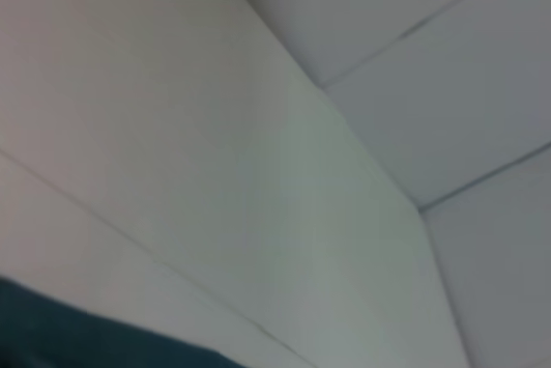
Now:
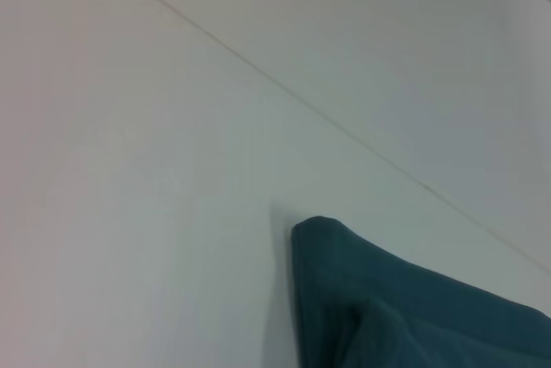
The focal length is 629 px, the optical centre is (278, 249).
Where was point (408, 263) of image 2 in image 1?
[88, 313]
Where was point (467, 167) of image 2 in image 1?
[171, 218]
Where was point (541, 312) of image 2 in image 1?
[217, 353]
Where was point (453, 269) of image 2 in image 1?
[137, 315]
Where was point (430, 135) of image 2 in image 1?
[137, 186]
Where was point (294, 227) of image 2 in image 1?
out of view
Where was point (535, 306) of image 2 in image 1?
[215, 347]
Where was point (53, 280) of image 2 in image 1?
out of view
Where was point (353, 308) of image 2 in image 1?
[7, 364]
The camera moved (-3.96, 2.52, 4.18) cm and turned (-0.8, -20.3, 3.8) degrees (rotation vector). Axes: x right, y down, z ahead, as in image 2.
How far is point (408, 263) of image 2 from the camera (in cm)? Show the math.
Same point in image 1: (88, 313)
Lens distortion: small
Corrected for the turn = (88, 313) rotated by (0.8, 20.3, -3.8) degrees = (320, 306)
Shift in x = 320 − 408 = -88 px
Pixels from centre = 320 − 278 = 42 px
Depth = (focal length × move right − pixels from centre × move ahead) ÷ shift = (629 × (-3.96) − 42 × 4.18) ÷ (-88) = (-2490.84 − 175.56) ÷ (-88) = -2666.4 ÷ (-88) = 30.3 cm
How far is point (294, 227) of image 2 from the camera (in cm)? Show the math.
Same point in image 1: out of view, so can't triangulate
Depth ≈ 27.0 cm
